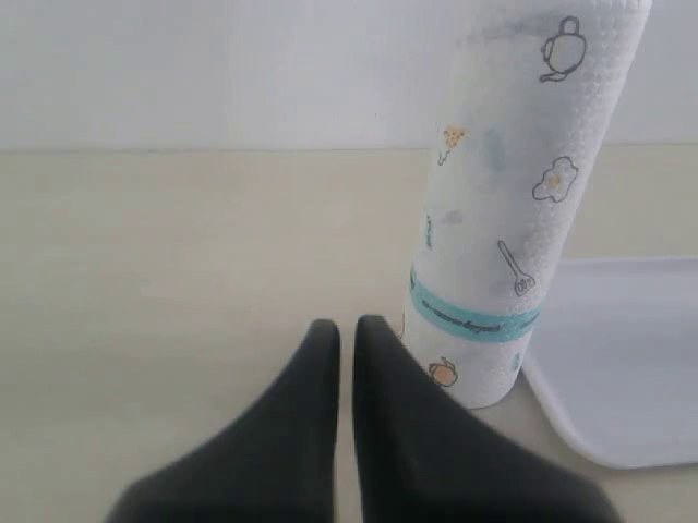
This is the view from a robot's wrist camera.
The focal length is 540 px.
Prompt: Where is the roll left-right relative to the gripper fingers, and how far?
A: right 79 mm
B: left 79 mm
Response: A

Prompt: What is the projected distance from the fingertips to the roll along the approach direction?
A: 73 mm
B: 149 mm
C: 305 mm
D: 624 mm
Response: B

